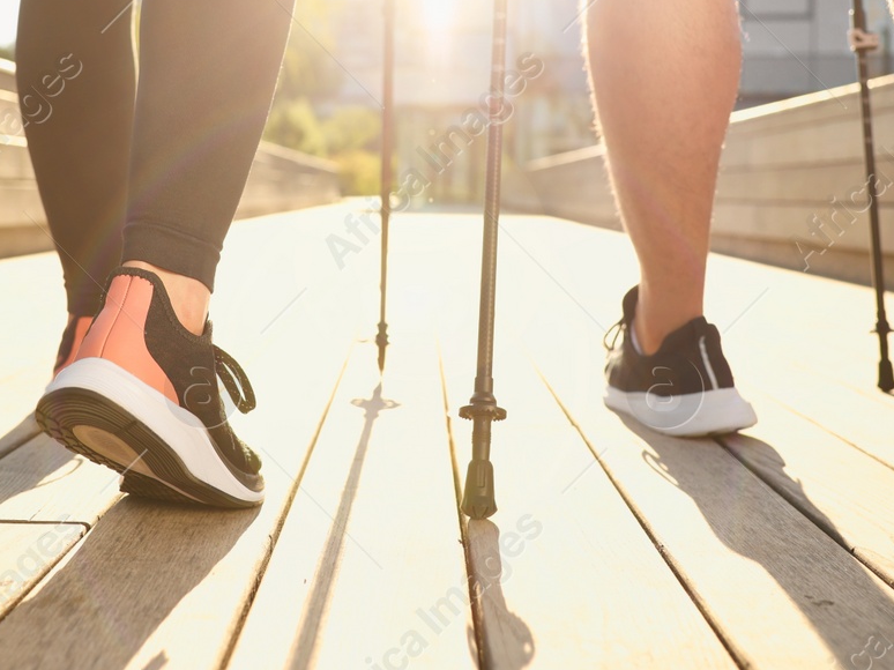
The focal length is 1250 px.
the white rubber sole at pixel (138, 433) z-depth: 80.7 centimeters
